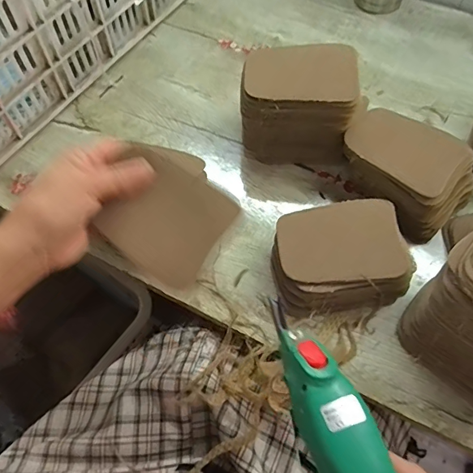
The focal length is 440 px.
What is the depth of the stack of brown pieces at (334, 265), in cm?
43.8
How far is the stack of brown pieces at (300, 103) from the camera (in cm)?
50.2
